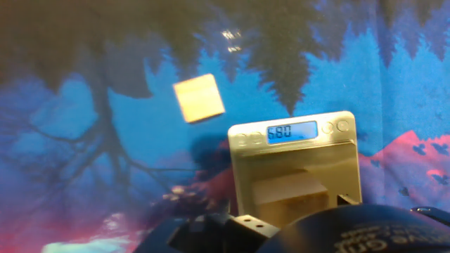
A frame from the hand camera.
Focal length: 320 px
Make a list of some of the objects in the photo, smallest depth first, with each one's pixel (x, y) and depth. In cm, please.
- wooden block: [199, 98]; 23.8 cm
- digital scale: [285, 170]; 26.6 cm

